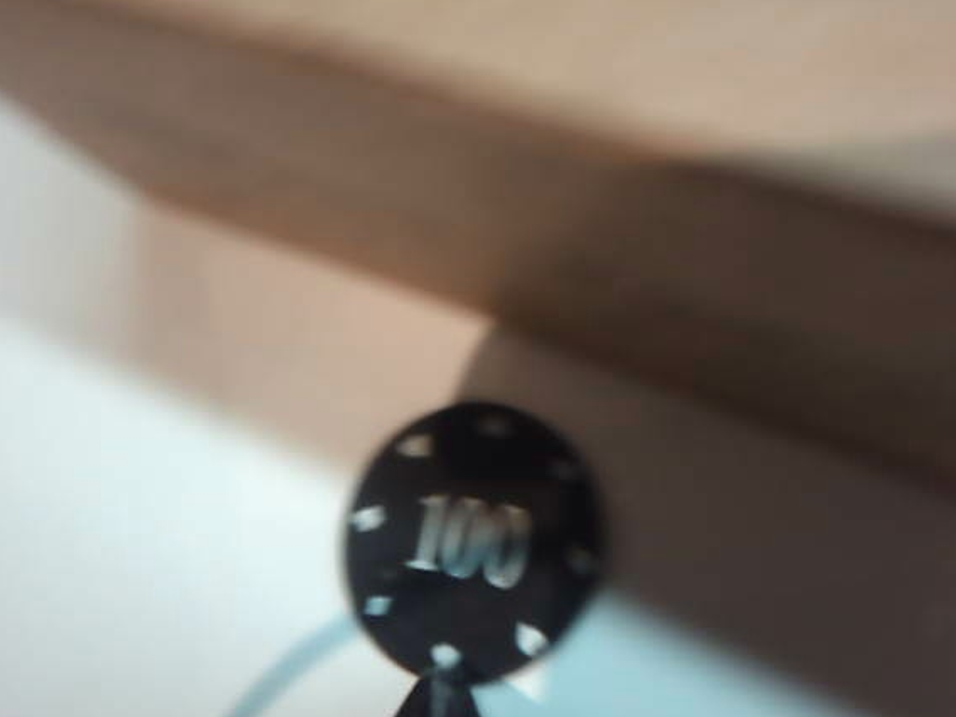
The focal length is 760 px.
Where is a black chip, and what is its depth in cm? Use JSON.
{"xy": [473, 519], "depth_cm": 10.0}
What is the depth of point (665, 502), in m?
0.095
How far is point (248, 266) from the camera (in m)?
0.117
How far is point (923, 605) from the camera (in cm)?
8.6
